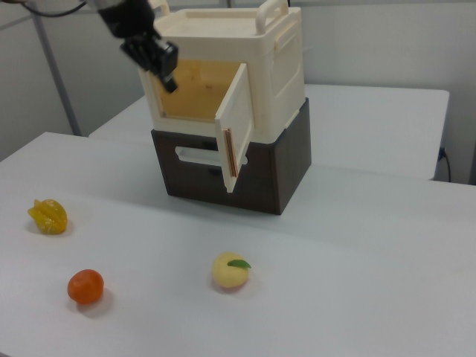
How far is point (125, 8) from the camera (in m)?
0.65
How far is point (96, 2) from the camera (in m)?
0.63
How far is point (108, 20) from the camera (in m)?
0.66
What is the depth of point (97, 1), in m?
0.63
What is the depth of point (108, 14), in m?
0.66
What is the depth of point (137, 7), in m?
0.66
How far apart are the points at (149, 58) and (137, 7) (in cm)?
8.6
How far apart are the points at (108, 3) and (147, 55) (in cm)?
10.4
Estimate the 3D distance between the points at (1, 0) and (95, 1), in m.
0.12
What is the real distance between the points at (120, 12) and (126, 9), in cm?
1.0
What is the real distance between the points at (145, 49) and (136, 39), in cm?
2.2
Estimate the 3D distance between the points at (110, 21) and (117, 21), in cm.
1.3
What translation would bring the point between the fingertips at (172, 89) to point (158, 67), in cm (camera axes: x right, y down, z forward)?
-1.6, -2.6, -5.5
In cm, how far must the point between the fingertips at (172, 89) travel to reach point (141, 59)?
8.0
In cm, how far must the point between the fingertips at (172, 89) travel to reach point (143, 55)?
8.2
